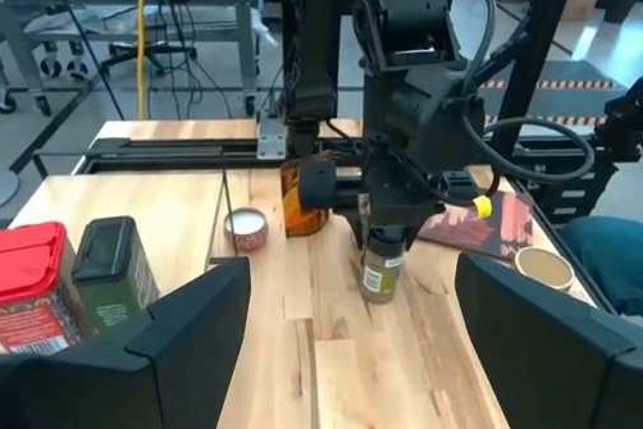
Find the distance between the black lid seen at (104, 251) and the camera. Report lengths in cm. 26.4cm
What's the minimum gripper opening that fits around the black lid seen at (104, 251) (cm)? 3.2cm
